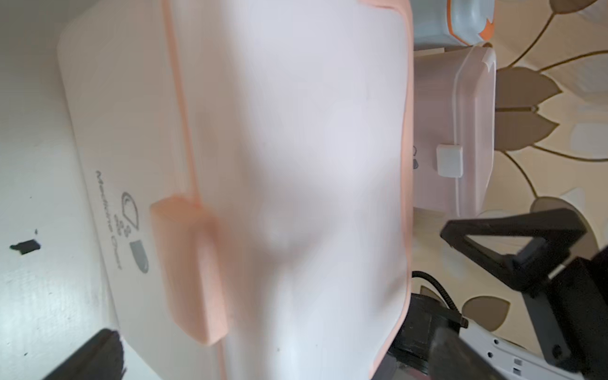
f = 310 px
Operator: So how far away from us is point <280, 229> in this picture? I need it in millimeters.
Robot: 103 millimetres
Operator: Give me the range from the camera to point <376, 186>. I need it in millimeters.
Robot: 155 millimetres
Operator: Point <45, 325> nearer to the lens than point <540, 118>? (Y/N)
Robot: Y
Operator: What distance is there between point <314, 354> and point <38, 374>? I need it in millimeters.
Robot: 174 millimetres
